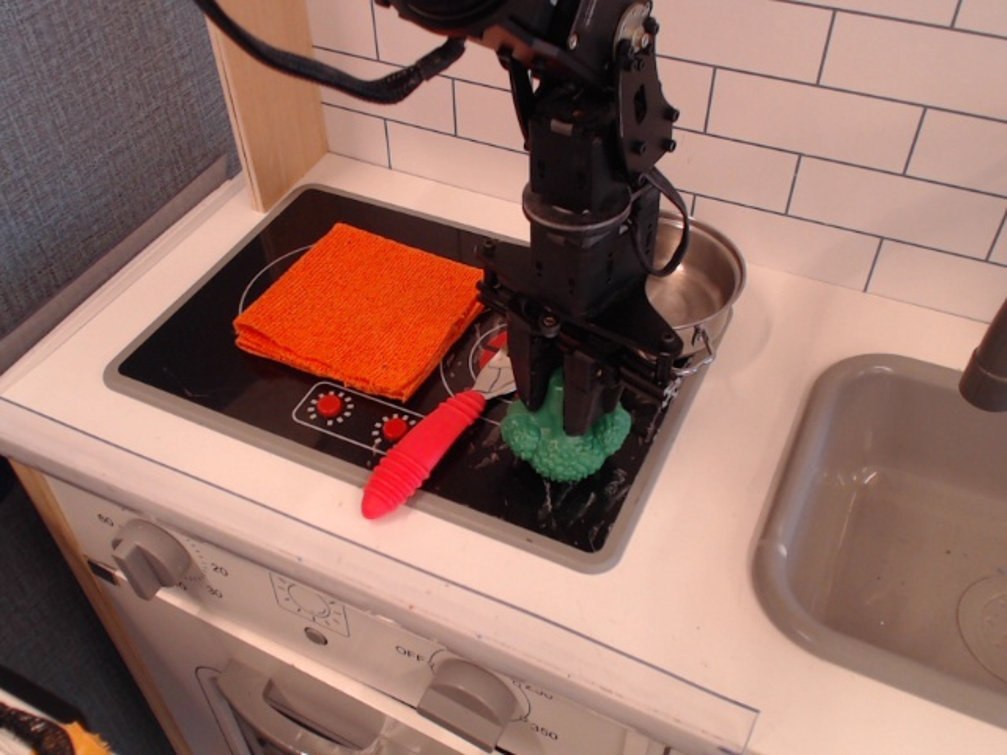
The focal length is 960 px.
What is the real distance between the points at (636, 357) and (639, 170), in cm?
7.8
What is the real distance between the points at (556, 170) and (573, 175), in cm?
0.7
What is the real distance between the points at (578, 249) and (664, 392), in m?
0.066
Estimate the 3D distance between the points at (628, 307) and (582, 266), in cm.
3.1
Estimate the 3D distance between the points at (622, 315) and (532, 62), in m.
0.109
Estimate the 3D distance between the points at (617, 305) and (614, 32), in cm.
11.3
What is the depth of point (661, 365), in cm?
36.2
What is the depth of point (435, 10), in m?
0.236
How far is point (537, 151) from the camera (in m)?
0.332
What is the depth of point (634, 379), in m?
0.374
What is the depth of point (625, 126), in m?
0.310
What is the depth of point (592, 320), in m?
0.366
